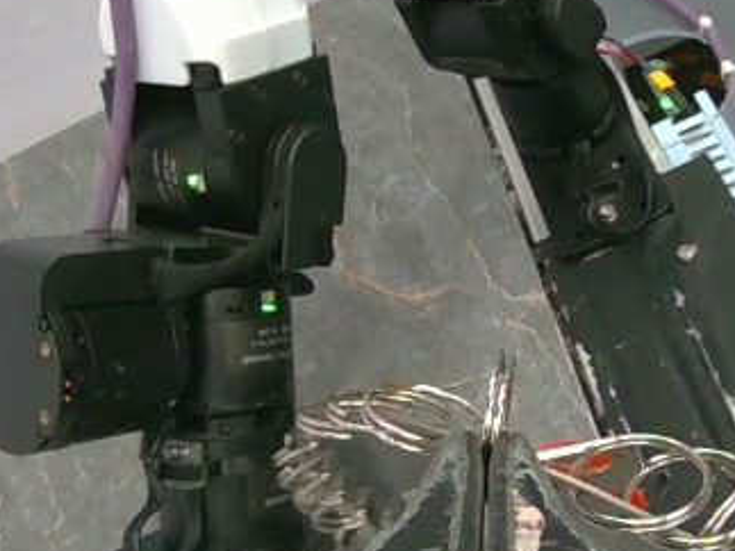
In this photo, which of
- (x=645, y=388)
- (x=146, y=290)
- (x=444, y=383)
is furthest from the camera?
(x=444, y=383)

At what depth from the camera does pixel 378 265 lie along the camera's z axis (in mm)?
618

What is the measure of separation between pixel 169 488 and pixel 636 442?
21.4cm

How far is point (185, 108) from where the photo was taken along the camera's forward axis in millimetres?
360

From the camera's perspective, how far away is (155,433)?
36.1 centimetres

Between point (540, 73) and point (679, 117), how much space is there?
0.381 feet

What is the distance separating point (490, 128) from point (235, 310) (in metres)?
0.334

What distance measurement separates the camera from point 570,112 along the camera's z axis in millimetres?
546

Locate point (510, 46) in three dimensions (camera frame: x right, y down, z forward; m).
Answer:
(0.073, -0.114, 0.492)

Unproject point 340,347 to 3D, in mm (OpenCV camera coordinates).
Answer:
(-14, 43, 593)

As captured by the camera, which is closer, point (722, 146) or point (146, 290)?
point (146, 290)

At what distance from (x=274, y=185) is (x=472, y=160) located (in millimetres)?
298

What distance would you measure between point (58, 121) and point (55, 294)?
641 millimetres

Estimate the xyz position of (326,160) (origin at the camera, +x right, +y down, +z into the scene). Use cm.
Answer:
(-1.4, -4.2, 37.1)

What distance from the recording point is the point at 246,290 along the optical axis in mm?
354

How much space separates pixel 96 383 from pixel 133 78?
0.364 ft

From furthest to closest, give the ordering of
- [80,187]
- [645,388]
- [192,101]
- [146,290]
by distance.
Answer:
[80,187]
[645,388]
[192,101]
[146,290]

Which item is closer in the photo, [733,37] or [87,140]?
[733,37]

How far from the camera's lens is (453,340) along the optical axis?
0.557 meters

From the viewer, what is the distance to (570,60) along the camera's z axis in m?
0.505

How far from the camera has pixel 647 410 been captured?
1.554ft

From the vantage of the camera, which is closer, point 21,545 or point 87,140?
point 21,545

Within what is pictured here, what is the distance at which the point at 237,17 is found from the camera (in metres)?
0.348
